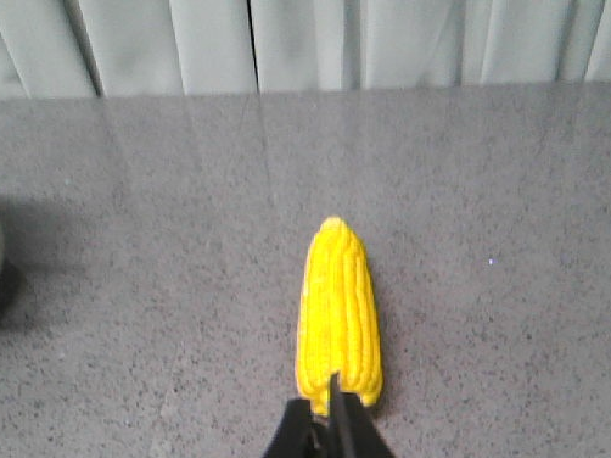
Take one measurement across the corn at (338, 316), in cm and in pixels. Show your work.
Actual size ≈ 4.8 cm
Endpoints: (300, 316), (375, 316)
Size in pixels = 375 − 300 = 75 px
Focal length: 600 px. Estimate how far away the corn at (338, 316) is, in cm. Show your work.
Depth = focal length × actual size / size in pixels = 600 × 4.8 / 75 = 38.4 cm
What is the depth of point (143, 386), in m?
0.39
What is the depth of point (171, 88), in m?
0.74
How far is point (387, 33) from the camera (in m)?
0.68
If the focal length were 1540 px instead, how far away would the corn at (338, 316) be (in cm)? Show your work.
Depth = focal length × actual size / size in pixels = 1540 × 4.8 / 75 = 98.6 cm
